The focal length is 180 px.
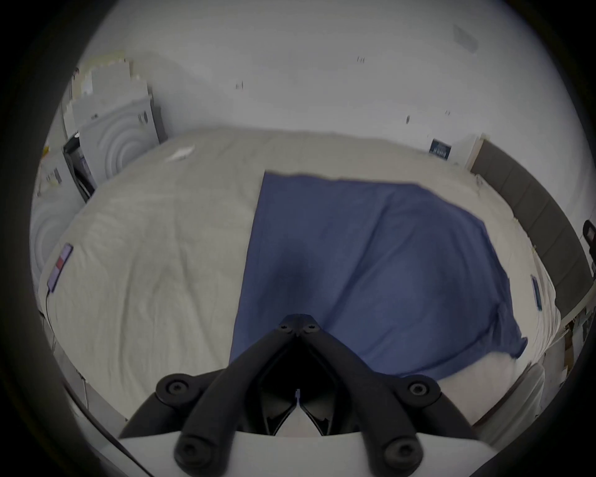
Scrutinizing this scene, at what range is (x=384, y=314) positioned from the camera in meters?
0.215

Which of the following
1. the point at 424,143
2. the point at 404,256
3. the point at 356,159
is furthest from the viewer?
the point at 424,143

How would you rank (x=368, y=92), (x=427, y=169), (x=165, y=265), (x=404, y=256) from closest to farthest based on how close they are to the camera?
(x=165, y=265) → (x=404, y=256) → (x=427, y=169) → (x=368, y=92)

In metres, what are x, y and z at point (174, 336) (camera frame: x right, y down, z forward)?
(-0.163, 0.128, 0.171)

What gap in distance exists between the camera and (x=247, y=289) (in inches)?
9.02

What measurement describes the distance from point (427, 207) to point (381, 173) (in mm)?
197

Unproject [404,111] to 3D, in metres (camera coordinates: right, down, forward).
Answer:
(0.604, -0.729, 0.710)

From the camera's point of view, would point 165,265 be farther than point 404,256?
No

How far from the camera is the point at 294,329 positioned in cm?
9.0

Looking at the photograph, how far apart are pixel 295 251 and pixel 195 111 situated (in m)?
1.172

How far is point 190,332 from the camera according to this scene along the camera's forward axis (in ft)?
0.587

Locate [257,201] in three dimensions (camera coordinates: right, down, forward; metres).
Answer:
(-0.086, -0.078, 0.352)

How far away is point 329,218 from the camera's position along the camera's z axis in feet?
1.088

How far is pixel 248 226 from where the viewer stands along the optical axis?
1.002 feet

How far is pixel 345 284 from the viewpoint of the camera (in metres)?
0.244

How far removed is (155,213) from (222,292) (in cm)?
27.2

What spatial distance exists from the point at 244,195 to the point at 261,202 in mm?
49

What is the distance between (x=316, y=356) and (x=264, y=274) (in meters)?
0.186

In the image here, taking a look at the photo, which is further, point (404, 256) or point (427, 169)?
point (427, 169)

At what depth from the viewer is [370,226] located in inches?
12.84

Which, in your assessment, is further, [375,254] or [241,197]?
[241,197]

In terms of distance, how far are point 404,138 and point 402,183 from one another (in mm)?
677

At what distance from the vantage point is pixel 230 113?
82.6 centimetres
